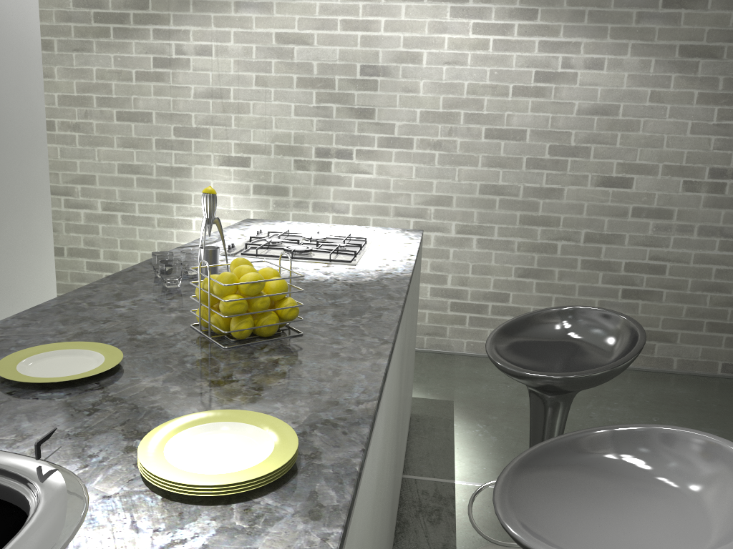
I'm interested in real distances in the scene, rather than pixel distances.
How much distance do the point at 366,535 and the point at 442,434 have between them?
2117mm

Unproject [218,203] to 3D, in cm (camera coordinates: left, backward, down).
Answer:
(100, -428, -48)

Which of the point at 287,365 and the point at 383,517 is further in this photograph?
the point at 383,517

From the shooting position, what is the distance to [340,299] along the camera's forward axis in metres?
1.77

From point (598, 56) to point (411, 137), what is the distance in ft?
3.97

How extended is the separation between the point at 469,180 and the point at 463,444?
1.74 m

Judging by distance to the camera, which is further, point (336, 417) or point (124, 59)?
point (124, 59)

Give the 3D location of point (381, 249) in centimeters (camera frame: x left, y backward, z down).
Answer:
(-6, -255, -10)

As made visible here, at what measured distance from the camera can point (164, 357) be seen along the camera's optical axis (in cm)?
127

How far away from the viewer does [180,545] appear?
28.0 inches

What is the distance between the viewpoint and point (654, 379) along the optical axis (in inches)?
158

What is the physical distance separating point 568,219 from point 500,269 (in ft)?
1.72

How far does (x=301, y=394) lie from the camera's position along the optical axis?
1.13 m

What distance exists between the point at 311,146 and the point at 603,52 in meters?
1.87

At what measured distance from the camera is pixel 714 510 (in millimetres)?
1075

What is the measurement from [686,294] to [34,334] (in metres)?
3.81

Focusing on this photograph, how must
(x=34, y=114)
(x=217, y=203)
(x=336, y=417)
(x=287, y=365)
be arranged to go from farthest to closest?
(x=217, y=203)
(x=34, y=114)
(x=287, y=365)
(x=336, y=417)

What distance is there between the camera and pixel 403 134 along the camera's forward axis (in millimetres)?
4030

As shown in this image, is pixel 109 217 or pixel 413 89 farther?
pixel 109 217

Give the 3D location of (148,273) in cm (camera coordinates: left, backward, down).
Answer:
(68, -197, 0)

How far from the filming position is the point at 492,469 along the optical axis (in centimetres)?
283

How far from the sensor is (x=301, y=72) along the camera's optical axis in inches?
159

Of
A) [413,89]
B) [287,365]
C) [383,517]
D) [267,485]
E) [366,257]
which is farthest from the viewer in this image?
[413,89]
